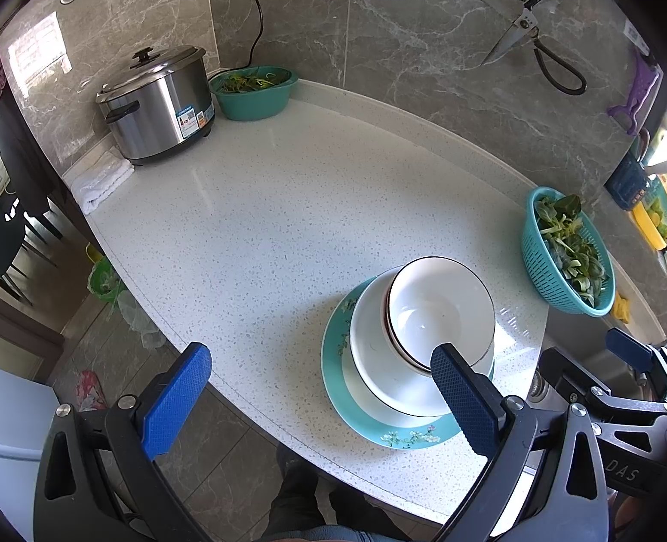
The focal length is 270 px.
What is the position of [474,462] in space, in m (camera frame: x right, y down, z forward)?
(0.139, 0.184, 0.180)

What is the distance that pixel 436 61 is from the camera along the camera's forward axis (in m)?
0.298

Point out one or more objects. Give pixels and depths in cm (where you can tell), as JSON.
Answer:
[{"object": "folded white cloth", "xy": [99, 180]}, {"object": "teal plate", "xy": [359, 417]}, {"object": "steel rice cooker", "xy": [157, 109], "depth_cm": 26.2}]

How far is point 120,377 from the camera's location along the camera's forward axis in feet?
2.592

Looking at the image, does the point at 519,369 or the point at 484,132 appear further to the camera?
the point at 484,132

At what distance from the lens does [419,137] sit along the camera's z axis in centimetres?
40.3

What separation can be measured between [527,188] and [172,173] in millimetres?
589

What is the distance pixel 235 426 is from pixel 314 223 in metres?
0.844

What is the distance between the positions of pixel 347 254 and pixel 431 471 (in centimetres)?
24.0

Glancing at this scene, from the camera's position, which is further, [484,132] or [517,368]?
[484,132]

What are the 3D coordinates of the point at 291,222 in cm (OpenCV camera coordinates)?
(-4.9, -5.6, 30.2)

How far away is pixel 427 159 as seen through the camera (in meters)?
0.381

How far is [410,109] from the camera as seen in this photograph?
396mm

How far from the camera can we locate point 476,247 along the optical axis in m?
0.302

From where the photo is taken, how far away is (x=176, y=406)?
2.78 inches

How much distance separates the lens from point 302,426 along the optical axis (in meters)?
0.199

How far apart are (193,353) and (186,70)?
15.36 inches

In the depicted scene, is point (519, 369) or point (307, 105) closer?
point (519, 369)
